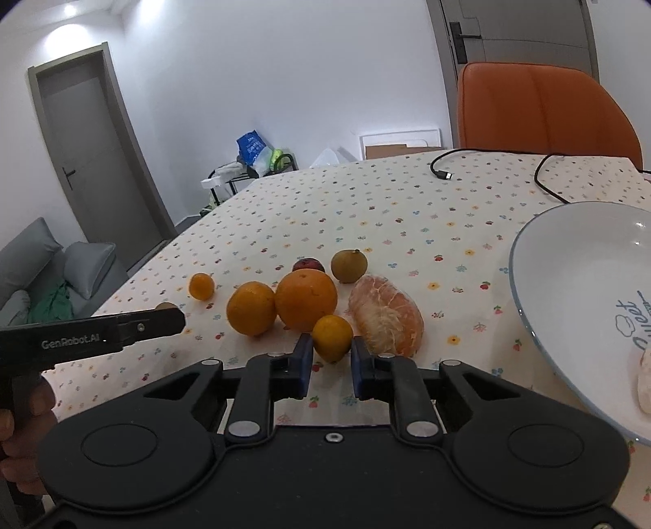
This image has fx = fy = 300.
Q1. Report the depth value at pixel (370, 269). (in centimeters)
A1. 24.4 centimeters

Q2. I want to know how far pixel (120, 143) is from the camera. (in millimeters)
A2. 2029 millimeters

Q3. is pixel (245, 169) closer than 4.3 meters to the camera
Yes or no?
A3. Yes

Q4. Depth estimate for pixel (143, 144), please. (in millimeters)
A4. 2159 millimeters

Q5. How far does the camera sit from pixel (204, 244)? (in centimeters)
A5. 37.4 centimeters

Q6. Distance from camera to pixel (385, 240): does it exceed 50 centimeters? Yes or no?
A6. No

